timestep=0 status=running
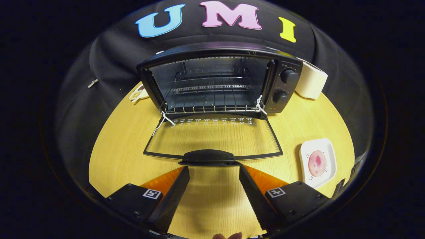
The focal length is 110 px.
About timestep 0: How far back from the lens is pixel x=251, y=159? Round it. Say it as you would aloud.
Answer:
twenty-two centimetres
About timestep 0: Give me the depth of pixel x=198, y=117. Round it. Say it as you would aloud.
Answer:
thirty centimetres
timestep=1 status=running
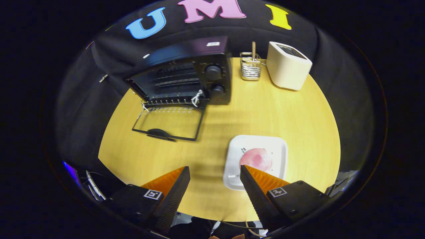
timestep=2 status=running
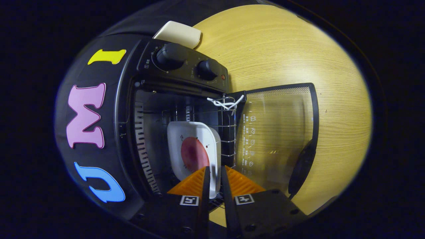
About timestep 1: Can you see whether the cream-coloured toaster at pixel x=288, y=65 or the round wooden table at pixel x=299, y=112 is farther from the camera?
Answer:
the round wooden table
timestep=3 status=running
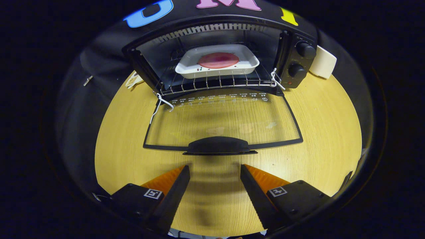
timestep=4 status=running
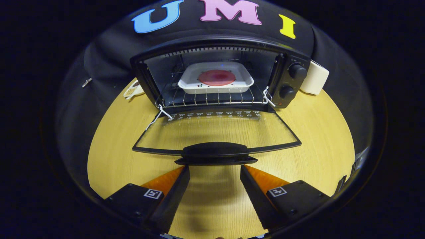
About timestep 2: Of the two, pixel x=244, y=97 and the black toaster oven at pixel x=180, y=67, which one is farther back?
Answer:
pixel x=244, y=97
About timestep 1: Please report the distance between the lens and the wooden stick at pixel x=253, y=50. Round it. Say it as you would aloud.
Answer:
thirty-three centimetres
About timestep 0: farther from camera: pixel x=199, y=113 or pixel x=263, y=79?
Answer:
pixel x=199, y=113
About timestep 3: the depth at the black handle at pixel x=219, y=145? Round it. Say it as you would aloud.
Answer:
sixteen centimetres
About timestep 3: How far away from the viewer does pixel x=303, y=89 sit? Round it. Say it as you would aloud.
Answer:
twenty-two centimetres
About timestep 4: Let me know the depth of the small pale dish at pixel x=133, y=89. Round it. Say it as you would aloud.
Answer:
thirty-seven centimetres
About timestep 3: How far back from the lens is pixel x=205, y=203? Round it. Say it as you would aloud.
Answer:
fifteen centimetres
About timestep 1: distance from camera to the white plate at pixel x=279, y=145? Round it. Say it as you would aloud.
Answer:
twenty-five centimetres
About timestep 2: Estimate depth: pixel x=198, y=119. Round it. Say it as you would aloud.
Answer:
twenty-five centimetres
